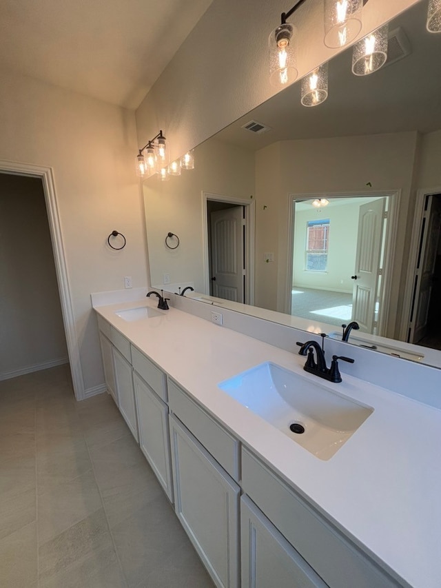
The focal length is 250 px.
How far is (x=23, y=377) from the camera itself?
9.64 feet

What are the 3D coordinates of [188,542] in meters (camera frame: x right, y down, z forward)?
(-0.16, 1.26, 1.28)

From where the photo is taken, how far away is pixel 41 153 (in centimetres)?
204

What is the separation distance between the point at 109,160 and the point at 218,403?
7.93ft

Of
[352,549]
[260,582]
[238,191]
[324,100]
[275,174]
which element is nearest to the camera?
[352,549]

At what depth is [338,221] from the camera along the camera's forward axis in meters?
1.28

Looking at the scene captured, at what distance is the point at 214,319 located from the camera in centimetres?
182

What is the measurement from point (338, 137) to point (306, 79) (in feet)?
0.92

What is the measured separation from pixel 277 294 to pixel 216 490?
952mm

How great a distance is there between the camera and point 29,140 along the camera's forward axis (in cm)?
199

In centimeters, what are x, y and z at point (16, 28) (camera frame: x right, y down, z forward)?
(-122, -159, 151)

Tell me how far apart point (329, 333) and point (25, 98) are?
2.72m

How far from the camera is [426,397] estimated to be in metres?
0.88

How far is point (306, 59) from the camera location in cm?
104

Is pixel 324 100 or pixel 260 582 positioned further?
pixel 324 100

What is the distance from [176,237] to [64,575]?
7.02 ft

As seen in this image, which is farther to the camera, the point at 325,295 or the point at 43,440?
the point at 43,440

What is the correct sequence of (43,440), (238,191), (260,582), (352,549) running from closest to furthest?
1. (352,549)
2. (260,582)
3. (238,191)
4. (43,440)

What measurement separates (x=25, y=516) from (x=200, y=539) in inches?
42.3

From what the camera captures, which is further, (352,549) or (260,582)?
(260,582)

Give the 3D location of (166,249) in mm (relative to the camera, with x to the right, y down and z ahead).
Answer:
(-515, -420, 2400)

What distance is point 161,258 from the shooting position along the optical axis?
249 cm

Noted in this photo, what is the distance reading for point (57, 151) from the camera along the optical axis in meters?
2.11
